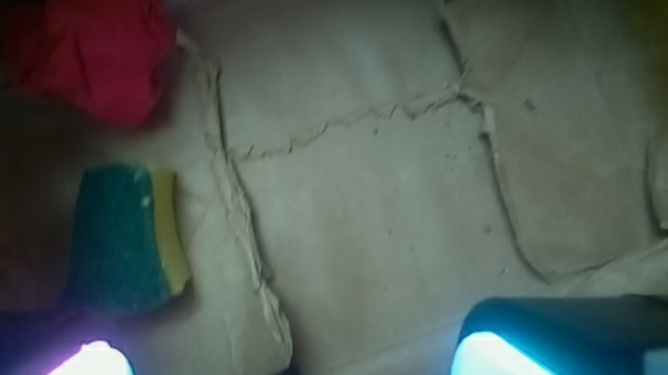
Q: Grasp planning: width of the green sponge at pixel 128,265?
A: 3.8 cm
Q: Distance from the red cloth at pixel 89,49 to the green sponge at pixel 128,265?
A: 7.1 cm
